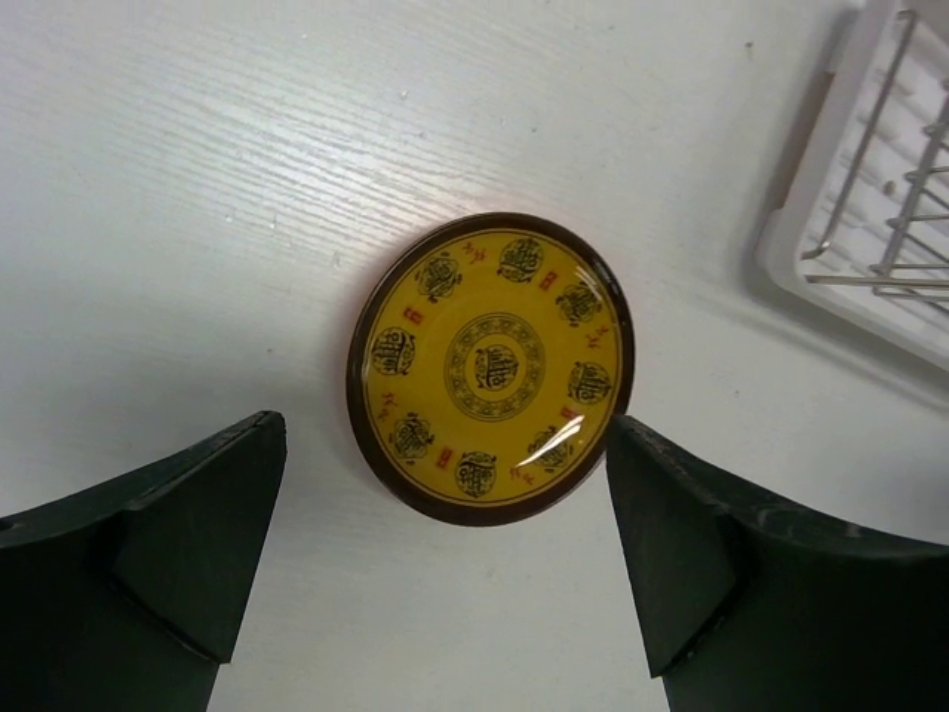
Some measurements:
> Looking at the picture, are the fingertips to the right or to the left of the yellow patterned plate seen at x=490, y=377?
Left.
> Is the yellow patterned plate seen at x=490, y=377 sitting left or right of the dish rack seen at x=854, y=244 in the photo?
Left.
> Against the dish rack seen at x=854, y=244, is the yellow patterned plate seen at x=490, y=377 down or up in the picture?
Down.
